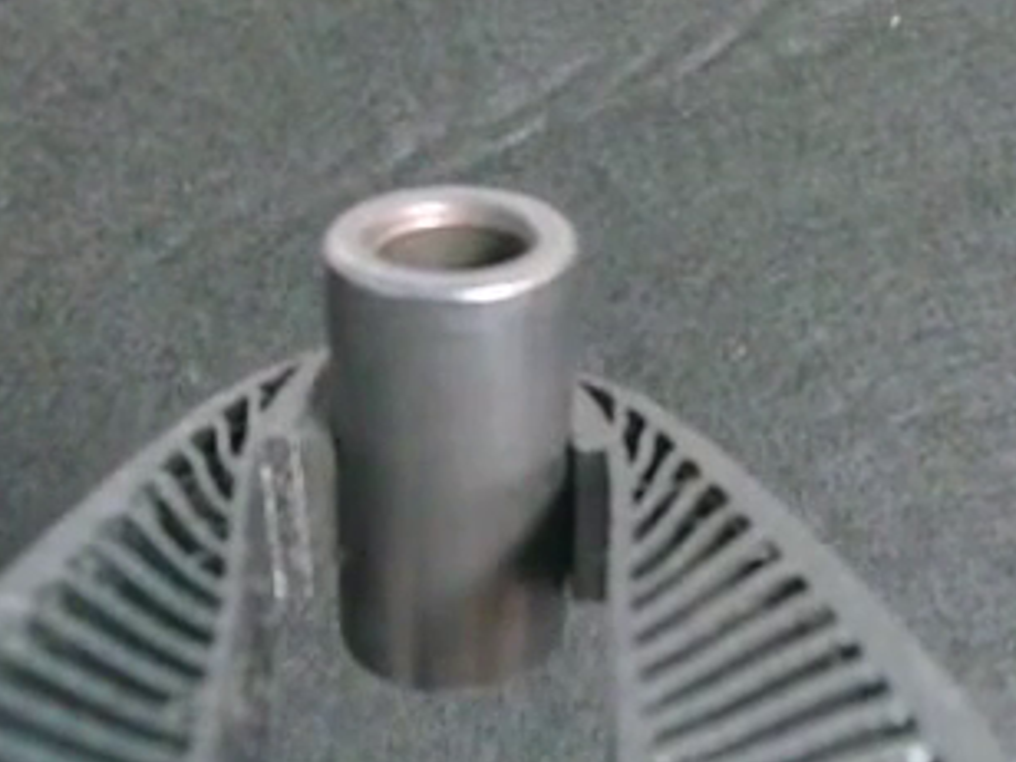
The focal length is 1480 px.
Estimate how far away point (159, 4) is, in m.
0.280
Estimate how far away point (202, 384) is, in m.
0.239
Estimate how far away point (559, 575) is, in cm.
12.4
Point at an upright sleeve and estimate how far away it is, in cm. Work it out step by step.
Location: (450, 341)
Edges: (331, 438), (569, 438)
Span in pixels = 569 - 331 = 238 px
True span ≈ 1.9 cm
Depth = focal length * true span / span in pixels = 1480 * 1.9 / 238 = 11.8 cm
